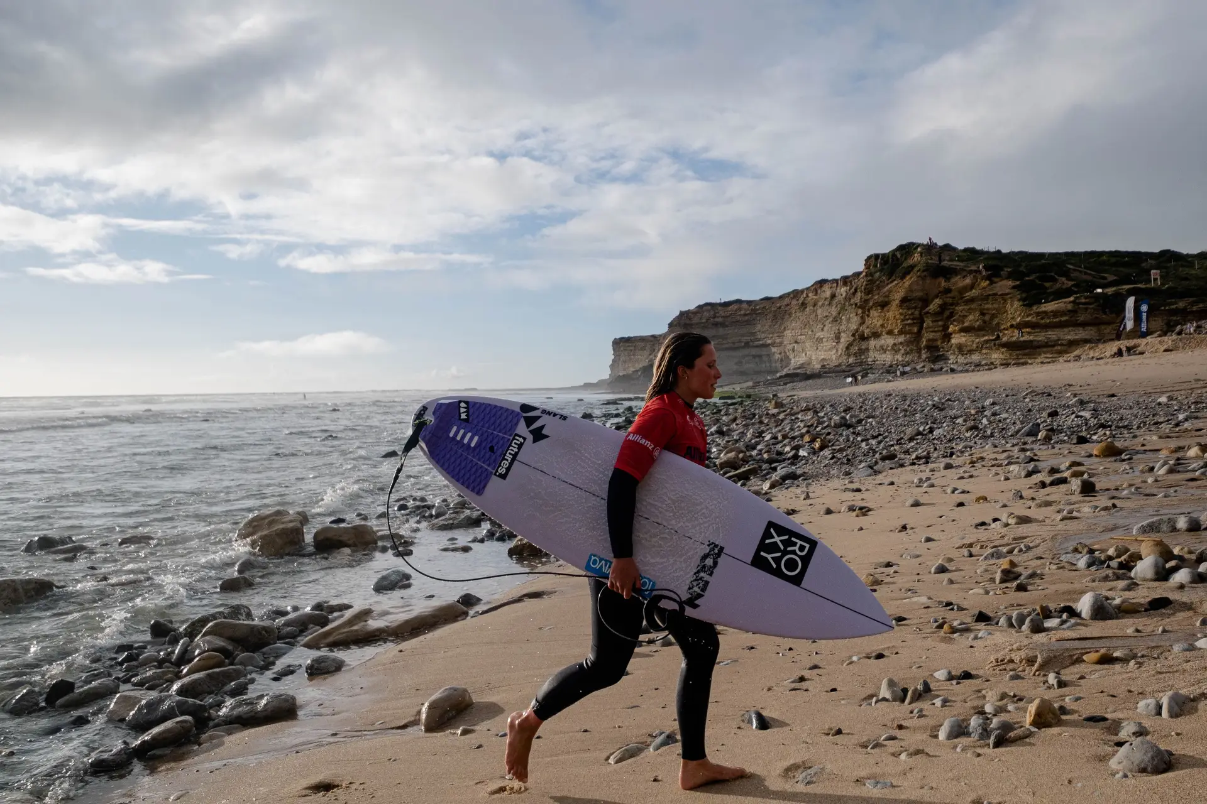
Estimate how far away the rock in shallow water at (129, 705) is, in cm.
427.7
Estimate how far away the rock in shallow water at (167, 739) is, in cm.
385.5
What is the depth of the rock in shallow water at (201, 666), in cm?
488.3
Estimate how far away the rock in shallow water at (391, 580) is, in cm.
706.2
